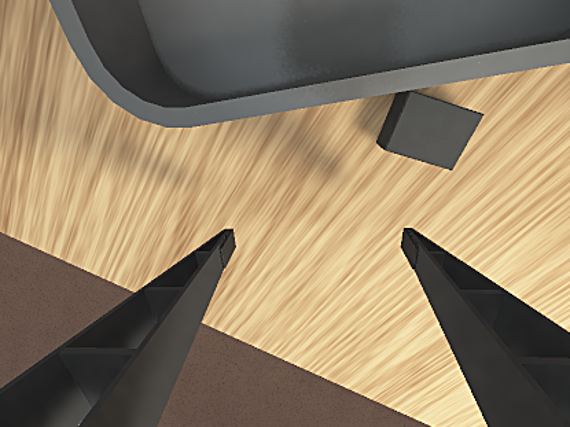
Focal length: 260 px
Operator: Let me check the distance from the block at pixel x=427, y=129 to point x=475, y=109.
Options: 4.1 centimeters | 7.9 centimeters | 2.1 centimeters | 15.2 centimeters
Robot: 4.1 centimeters
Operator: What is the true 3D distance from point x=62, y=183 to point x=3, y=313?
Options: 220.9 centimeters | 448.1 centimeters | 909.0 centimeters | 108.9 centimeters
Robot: 220.9 centimeters
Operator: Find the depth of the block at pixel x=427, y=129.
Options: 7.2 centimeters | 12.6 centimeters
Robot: 12.6 centimeters
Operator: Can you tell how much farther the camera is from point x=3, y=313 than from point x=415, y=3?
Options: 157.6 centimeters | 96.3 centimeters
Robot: 157.6 centimeters
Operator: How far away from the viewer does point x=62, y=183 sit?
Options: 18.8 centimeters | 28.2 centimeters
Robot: 18.8 centimeters
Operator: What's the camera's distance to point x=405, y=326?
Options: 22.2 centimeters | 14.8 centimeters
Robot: 22.2 centimeters
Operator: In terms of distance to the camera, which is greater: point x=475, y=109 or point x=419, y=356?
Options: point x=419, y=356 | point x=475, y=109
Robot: point x=419, y=356
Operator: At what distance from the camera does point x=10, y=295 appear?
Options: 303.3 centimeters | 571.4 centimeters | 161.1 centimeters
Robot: 161.1 centimeters
